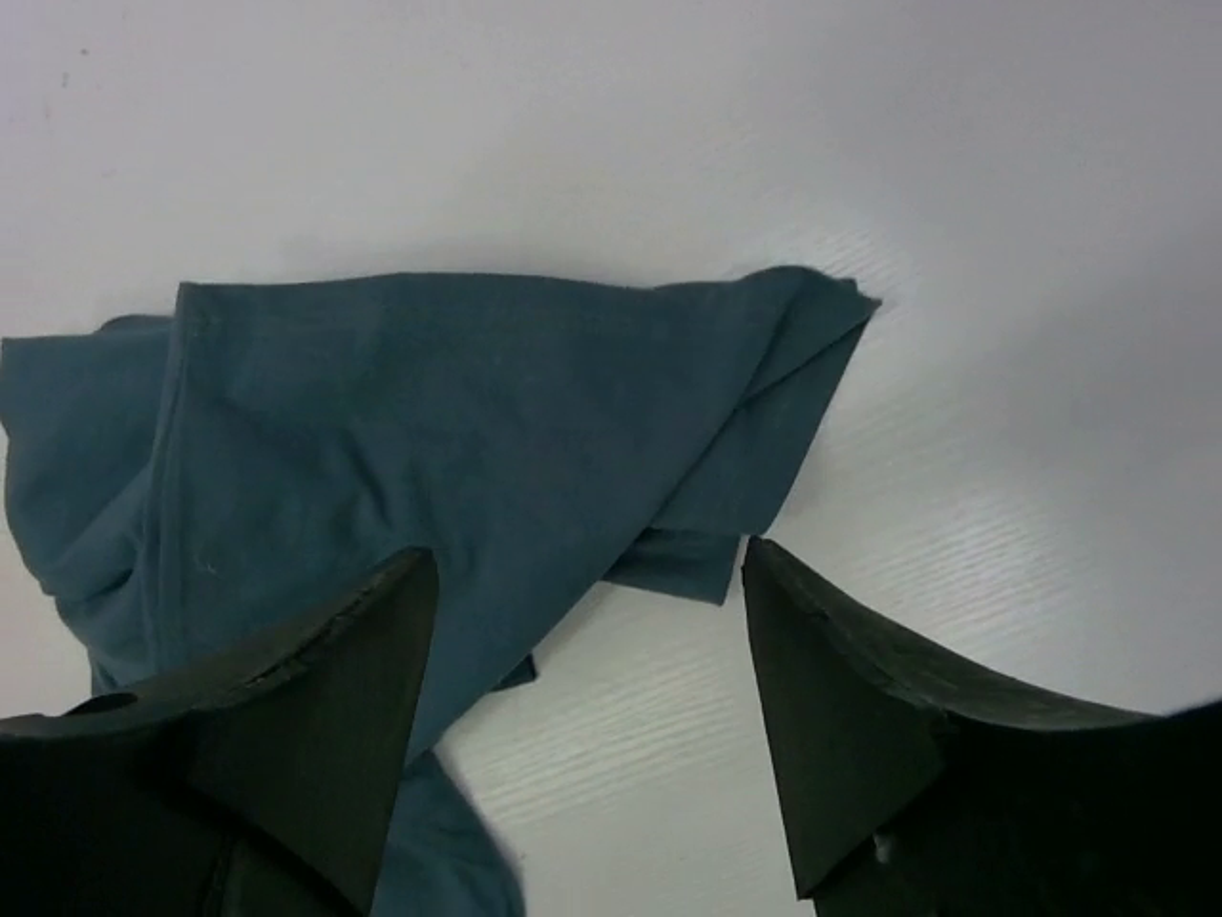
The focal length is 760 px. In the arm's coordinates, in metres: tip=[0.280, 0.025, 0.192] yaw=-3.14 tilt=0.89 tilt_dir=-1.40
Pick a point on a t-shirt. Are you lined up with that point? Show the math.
T-shirt: pixel (442, 423)
Where the gripper would land if it went straight down: (683, 513)
Error right in the image ≈ -0.094 m
Error up in the image ≈ 0.036 m
Image right, in the arm's axes = (cos(yaw), sin(yaw)) = (cos(-3.14), sin(-3.14)) = (-1.000, -0.002)
Image up, in the arm's axes = (-sin(yaw), cos(yaw)) = (0.002, -1.000)
Move = error right * image right + error up * image up = -0.094 * (-1.000, -0.002) + 0.036 * (0.002, -1.000) = (0.094, -0.036) m
Goal = tip + move = (0.280, 0.025) + (0.094, -0.036) = (0.374, -0.011) m
Length of the move = sqrt(0.094^2 + (-0.036)^2) = 0.101 m
Lined up (within 0.02 m)? 0.101 >= 0.02, so no
